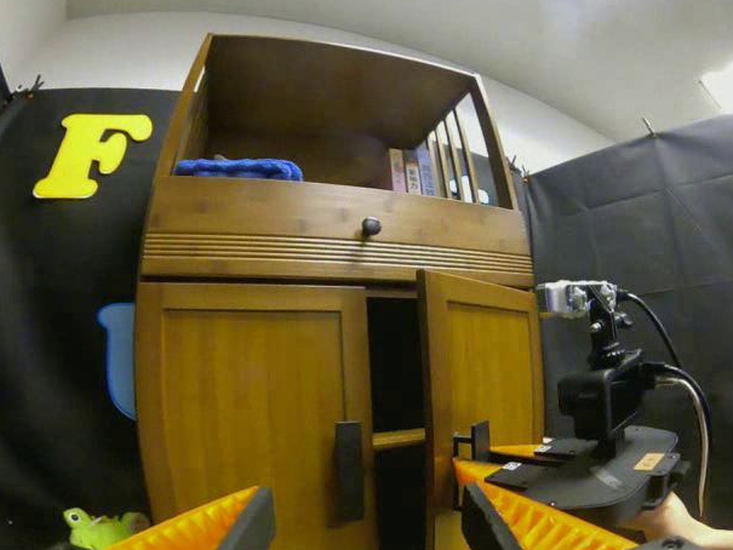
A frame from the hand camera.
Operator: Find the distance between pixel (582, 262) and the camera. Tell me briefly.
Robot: The scene depth at pixel (582, 262) is 51.7 inches.
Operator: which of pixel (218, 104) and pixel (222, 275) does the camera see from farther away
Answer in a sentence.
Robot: Between pixel (218, 104) and pixel (222, 275), the greater distance from the camera belongs to pixel (218, 104).
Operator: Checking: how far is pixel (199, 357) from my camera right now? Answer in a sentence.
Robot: Relative to the camera, pixel (199, 357) sits at a depth of 16.1 inches.
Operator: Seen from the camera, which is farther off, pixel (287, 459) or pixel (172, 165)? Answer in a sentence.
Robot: In this photo, of pixel (287, 459) and pixel (172, 165), the more distant one is pixel (172, 165).
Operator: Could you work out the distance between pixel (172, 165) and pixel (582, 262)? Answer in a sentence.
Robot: In the real scene, pixel (172, 165) and pixel (582, 262) are separated by 54.0 inches, point to point.
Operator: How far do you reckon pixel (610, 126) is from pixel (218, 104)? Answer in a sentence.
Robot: The real-world distance between pixel (610, 126) and pixel (218, 104) is approximately 126.8 inches.
